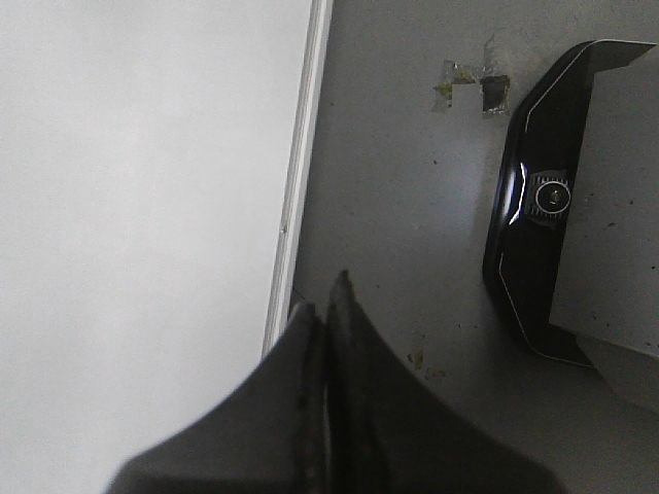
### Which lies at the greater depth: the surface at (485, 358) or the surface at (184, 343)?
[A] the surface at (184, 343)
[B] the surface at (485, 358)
B

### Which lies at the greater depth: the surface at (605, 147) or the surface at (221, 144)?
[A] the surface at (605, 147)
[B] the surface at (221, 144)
A

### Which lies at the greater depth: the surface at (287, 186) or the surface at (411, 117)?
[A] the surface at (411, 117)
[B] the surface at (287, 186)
A

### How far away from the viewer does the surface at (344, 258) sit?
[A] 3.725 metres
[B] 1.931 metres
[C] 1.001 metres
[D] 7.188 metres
C

